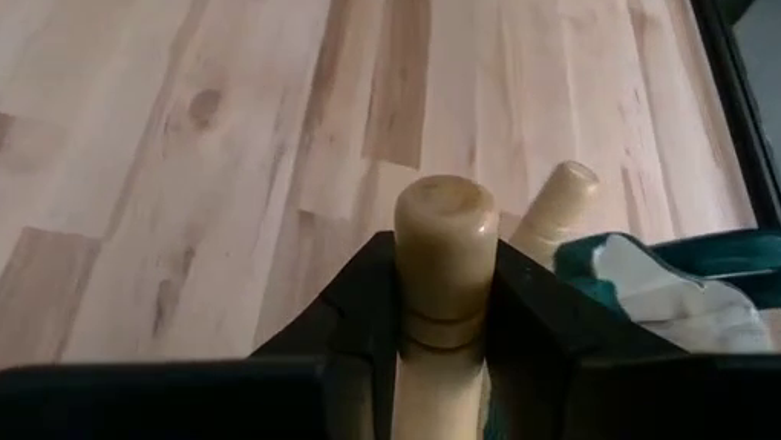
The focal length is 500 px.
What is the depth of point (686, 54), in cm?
53.3
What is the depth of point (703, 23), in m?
0.564
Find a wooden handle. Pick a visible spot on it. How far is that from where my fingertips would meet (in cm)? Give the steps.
Where the fingertips would meet: at (443, 250), depth ≈ 10.9 cm
Wooden handle: at (564, 197), depth ≈ 17.3 cm
Forward = object depth − fingertip depth = 17.3 − 10.9 = 6.4 cm
Right of the fingertips ≈ 4.8 cm
Down from the fingertips ≈ -0.7 cm
Straight-line distance = √(forward² + right² + down²) = √(6.4² + 4.8² + (-0.7)²) = 8.0 cm
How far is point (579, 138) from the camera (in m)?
0.426
